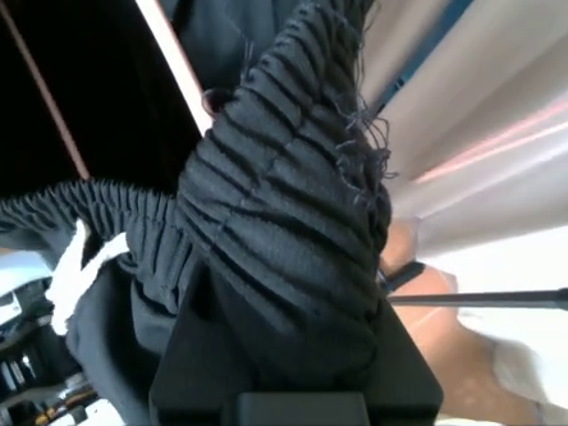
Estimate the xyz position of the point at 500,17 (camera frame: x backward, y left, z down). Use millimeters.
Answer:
(-602, -300, -273)

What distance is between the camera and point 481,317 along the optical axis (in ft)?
3.91

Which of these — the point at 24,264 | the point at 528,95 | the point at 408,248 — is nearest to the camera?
the point at 528,95

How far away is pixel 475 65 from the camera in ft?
2.29

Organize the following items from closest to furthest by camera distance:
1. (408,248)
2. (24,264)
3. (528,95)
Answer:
(528,95) < (24,264) < (408,248)

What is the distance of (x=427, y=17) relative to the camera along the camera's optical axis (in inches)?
28.40

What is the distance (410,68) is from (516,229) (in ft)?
1.30

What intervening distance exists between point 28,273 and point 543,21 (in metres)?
1.02

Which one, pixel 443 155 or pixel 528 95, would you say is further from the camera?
pixel 443 155

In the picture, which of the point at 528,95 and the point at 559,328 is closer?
the point at 528,95

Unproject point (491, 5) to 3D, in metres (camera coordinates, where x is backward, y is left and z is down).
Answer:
(-0.600, -0.287, -0.289)

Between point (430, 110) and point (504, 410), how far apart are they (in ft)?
2.94

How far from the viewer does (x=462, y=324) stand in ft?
4.12

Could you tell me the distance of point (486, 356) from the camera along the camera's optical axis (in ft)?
4.09

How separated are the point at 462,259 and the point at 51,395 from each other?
1.06 m

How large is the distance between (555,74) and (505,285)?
612mm

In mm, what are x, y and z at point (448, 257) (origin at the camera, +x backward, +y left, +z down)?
(-1210, -455, 125)

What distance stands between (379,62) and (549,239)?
1.582 feet

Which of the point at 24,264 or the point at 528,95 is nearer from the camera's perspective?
the point at 528,95

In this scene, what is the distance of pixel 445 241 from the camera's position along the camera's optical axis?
1.17 m

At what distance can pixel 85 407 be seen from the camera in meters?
0.87

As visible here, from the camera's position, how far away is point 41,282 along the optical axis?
2.880ft

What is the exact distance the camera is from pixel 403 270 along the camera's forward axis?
48.97 inches
